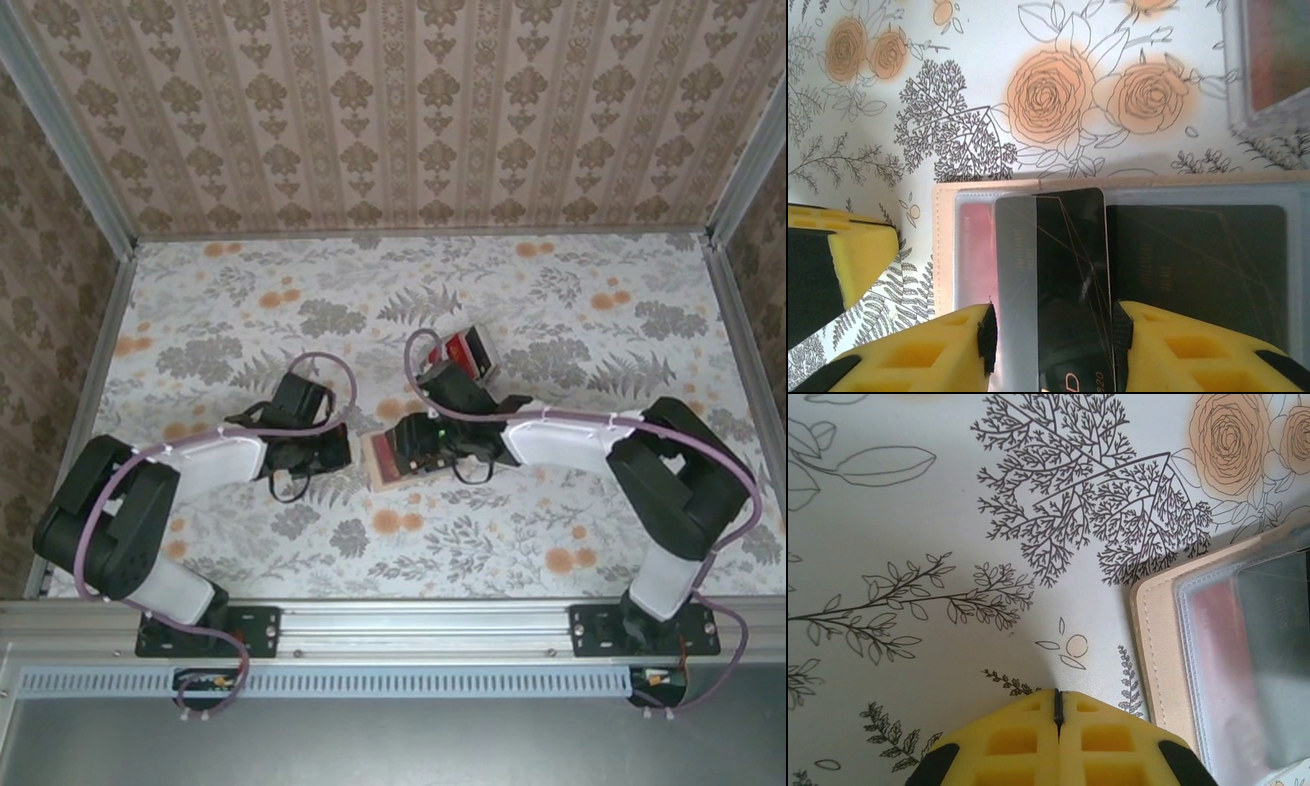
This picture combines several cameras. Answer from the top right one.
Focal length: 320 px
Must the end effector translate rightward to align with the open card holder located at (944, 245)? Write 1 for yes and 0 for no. 0
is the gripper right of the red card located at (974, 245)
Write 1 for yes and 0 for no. 1
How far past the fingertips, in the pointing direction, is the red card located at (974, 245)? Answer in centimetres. It's 5.1 centimetres.
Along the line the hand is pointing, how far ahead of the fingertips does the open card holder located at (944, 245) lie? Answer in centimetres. The open card holder located at (944, 245): 6.2 centimetres.
